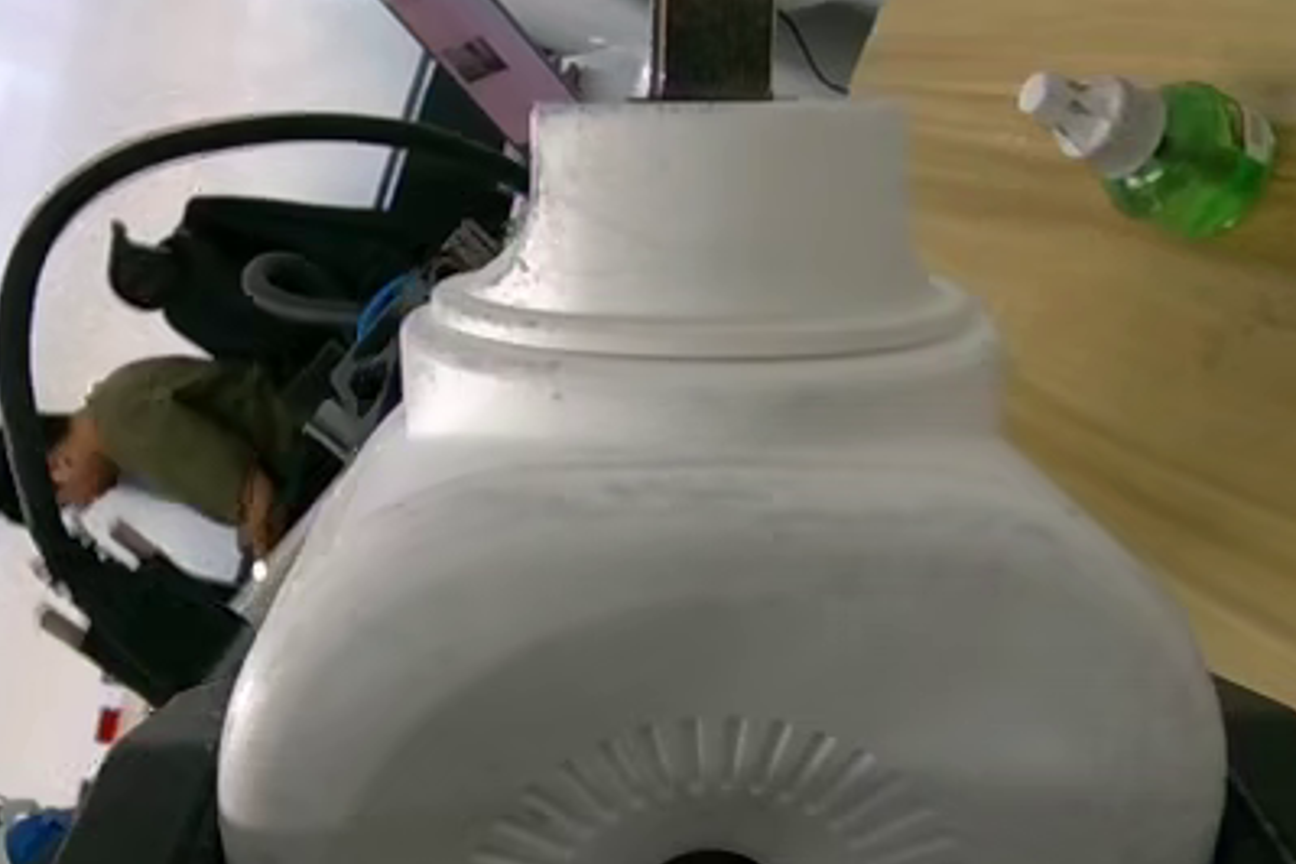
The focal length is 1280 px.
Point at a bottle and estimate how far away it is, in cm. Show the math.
Location: (1183, 151)
Edges: (1022, 94), (1262, 186)
Size in the image = sqrt((1262 - 1022)^2 + (186 - 94)^2) = 257 px
Actual size ≈ 8.0 cm
Distance = focal length * actual size / size in the image = 1280 * 8.0 / 257 = 39.8 cm
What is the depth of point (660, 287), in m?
0.068
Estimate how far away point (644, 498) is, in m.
0.065
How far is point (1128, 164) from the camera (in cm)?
39.4
